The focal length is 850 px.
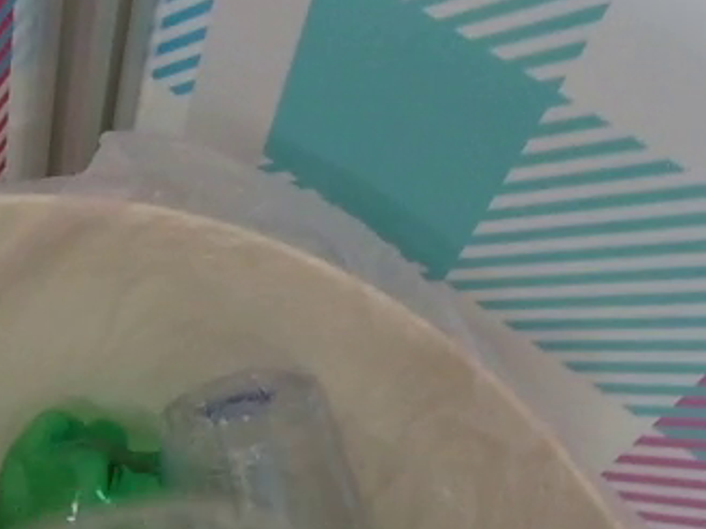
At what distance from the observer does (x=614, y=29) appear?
24.3 centimetres

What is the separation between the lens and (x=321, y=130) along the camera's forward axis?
31.3 centimetres

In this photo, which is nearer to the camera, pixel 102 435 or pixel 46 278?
pixel 46 278

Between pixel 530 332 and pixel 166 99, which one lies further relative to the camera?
pixel 166 99

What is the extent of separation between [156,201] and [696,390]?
0.184 m

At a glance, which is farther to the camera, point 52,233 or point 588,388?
point 588,388

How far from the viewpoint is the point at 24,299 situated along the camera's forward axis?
238 millimetres

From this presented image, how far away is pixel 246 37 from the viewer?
0.310 metres

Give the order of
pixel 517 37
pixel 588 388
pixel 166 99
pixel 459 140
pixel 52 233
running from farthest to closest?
pixel 166 99 → pixel 588 388 → pixel 459 140 → pixel 517 37 → pixel 52 233

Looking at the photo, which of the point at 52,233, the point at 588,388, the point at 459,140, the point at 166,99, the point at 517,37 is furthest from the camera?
the point at 166,99

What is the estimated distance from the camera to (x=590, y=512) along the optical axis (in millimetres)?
208

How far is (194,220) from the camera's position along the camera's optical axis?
22.9 centimetres

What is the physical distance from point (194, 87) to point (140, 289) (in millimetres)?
121

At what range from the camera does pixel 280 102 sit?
31.7 cm

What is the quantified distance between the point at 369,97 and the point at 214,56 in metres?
0.068

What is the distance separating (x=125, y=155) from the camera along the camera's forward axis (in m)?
0.228

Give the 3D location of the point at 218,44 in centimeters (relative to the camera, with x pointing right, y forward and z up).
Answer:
(-5.1, 31.8, 8.4)

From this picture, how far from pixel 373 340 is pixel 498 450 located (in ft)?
0.146

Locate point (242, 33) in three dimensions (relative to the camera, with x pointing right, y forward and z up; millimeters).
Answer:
(-41, 311, 86)

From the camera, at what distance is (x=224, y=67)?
323 mm

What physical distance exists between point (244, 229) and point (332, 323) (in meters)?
0.037

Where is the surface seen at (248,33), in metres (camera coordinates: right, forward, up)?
(-0.039, 0.309, 0.085)

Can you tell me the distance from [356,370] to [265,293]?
0.114ft
